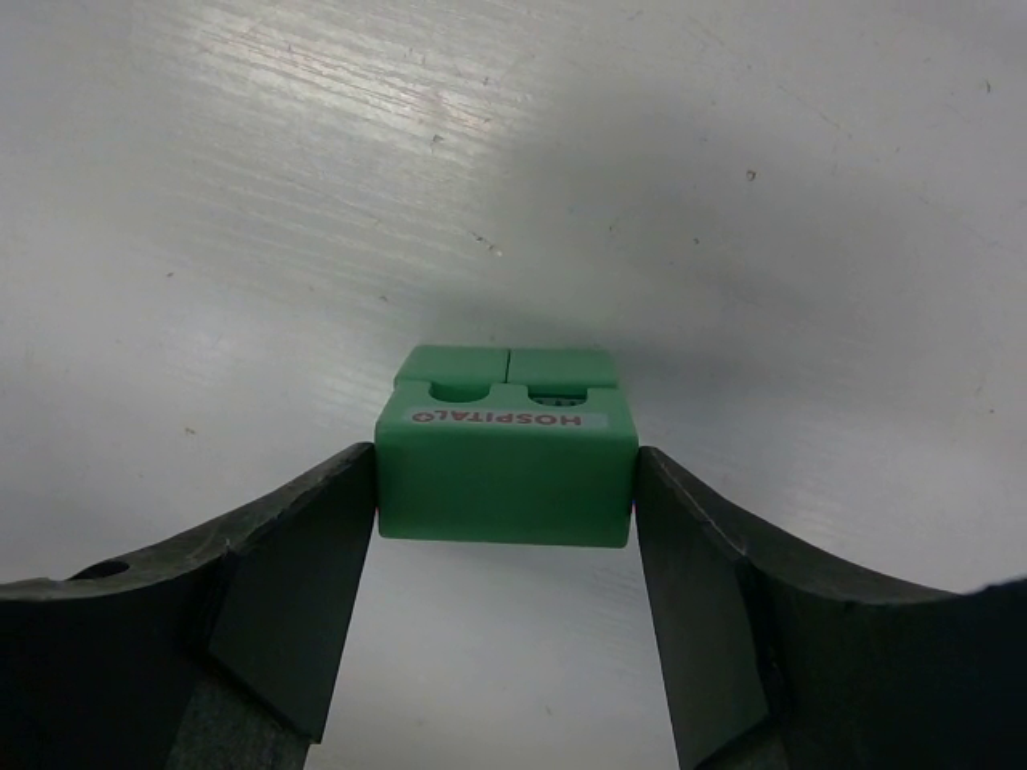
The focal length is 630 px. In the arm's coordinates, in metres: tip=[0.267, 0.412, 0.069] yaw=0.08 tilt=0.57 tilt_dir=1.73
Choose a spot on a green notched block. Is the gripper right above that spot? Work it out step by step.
Green notched block: pixel (504, 445)
Going straight down, the gripper lands at: (503, 461)
Offset right in the image ≈ 0.002 m
Offset up in the image ≈ 0.008 m
Image right, in the arm's axes = (cos(yaw), sin(yaw)) = (cos(0.08), sin(0.08)) = (0.997, 0.080)
Image up, in the arm's axes = (-sin(yaw), cos(yaw)) = (-0.080, 0.997)
Move = offset right * image right + offset up * image up = 0.002 * (0.997, 0.080) + 0.008 * (-0.080, 0.997) = (0.001, 0.008) m
Target = tip + move = (0.267, 0.412) + (0.001, 0.008) = (0.268, 0.420) m
Distance to move = sqrt(0.001^2 + 0.008^2) = 0.008 m
Lined up (within 0.02 m)? 0.008 < 0.02, so yes
